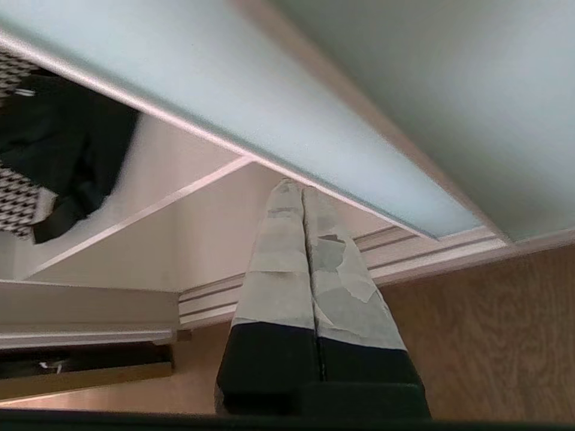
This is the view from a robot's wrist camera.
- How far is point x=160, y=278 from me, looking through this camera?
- 44.4 inches
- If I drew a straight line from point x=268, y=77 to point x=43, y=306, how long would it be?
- 34.5 inches
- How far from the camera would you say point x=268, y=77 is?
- 9.3 inches
